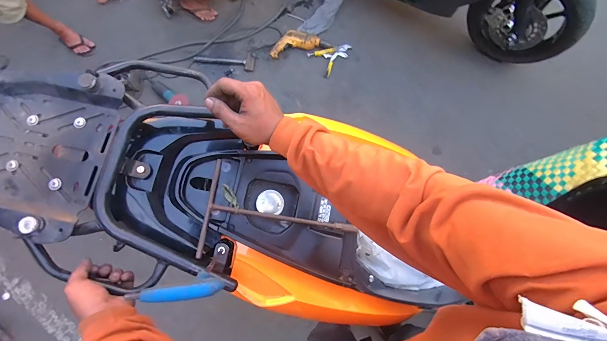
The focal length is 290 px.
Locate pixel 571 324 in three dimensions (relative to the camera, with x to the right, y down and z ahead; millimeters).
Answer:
(145, 83, 154)

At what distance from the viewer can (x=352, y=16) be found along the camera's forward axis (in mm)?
1428

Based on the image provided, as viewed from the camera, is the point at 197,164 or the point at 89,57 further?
the point at 89,57

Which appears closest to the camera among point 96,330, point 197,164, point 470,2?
point 96,330

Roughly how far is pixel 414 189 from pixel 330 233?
0.948 ft

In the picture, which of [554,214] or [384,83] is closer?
[554,214]

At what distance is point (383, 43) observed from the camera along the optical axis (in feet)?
4.737

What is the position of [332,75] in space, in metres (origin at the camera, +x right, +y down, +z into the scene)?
(0.150, -0.489, 1.463)

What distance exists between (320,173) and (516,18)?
1.251 metres

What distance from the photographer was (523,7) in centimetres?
109.9

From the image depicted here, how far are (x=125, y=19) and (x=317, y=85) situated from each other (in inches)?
43.99

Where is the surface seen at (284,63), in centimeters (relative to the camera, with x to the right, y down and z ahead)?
(-9.9, -54.5, 145.8)

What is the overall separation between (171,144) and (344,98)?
44.05 inches

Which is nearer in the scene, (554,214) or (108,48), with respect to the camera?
(554,214)

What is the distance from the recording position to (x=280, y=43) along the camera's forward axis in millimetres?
1434

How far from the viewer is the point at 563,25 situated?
117.2 centimetres

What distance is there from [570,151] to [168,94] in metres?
1.522

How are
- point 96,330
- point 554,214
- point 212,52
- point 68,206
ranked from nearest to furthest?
point 554,214, point 96,330, point 68,206, point 212,52

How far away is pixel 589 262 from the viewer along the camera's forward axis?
0.198 metres

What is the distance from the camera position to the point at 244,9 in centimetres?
152.0

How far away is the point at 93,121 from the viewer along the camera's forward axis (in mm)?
455

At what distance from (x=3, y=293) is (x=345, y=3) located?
6.673ft

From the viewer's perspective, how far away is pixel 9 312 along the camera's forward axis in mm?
1202
